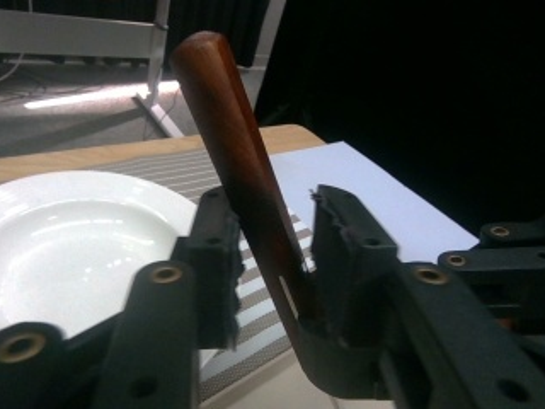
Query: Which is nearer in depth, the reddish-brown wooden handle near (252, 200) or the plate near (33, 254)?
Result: the reddish-brown wooden handle
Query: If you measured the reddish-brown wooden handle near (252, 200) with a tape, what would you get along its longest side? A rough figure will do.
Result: approx. 0.09 meters
